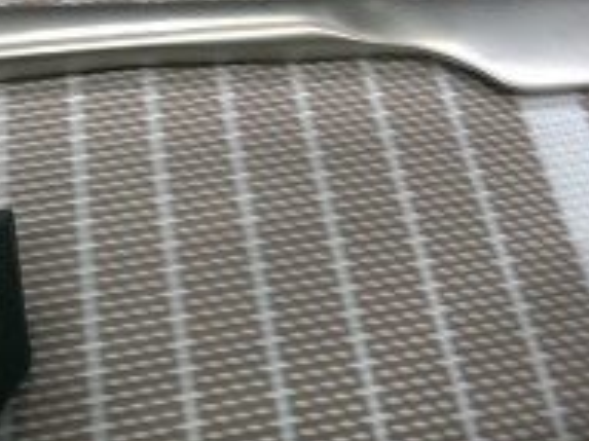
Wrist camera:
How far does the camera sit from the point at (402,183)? 111 millimeters
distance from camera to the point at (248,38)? 115 millimeters
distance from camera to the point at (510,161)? 113 millimeters
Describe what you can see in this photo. A brown woven surface with pale stripes fills most of the view. A smooth, silver-coloured metal object runs along the top and widens towards the right. A dark shape pokes in at the left edge, and there is a patch of white woven material on the right.
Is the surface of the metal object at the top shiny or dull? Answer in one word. Shiny
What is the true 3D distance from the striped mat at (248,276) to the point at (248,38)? 42 millimeters
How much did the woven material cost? Can't tell from the photo.
